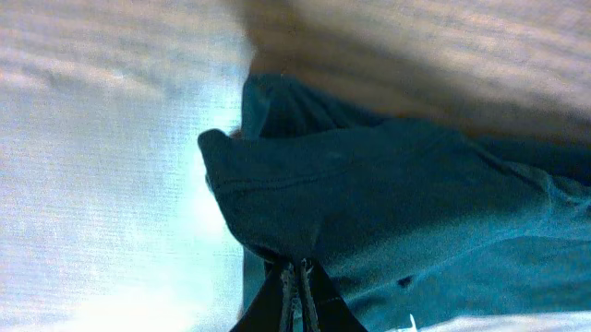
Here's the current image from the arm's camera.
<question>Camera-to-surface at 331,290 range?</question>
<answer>around 6.9 cm</answer>
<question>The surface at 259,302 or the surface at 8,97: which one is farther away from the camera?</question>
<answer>the surface at 8,97</answer>
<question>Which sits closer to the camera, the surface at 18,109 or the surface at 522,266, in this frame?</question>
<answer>the surface at 18,109</answer>
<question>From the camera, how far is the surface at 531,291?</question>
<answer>around 25.1 cm</answer>
